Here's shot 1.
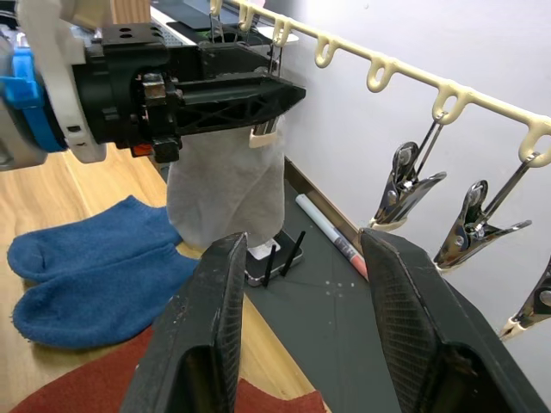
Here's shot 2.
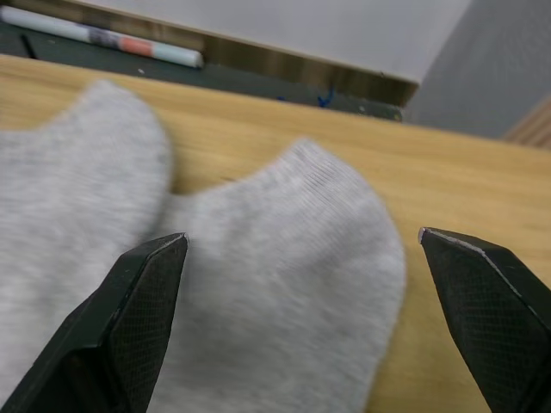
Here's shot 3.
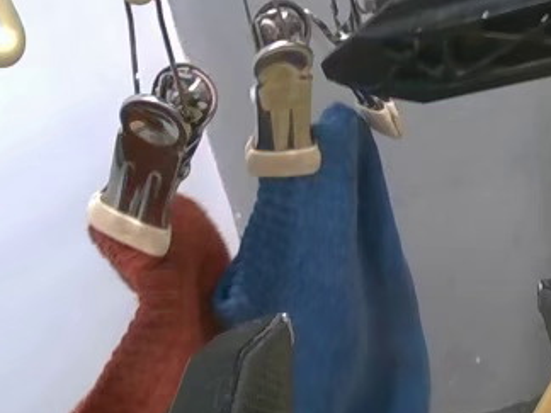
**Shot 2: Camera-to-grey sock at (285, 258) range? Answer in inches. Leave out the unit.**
4.1

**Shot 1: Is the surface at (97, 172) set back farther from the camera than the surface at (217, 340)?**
yes

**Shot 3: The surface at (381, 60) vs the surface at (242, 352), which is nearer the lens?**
surface at (242, 352)

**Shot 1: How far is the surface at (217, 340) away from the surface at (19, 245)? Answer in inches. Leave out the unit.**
13.0

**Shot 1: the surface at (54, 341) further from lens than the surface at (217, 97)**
yes

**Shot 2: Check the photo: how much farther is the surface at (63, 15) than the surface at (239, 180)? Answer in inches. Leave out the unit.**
30.8

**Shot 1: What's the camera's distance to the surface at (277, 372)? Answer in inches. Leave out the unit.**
11.2

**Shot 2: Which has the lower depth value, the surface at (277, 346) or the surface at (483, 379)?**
surface at (483, 379)

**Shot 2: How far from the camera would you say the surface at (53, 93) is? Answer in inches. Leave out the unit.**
5.2

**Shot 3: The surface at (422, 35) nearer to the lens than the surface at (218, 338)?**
no

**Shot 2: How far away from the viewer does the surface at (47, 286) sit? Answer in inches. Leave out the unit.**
3.6

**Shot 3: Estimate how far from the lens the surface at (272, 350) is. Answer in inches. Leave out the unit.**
3.6

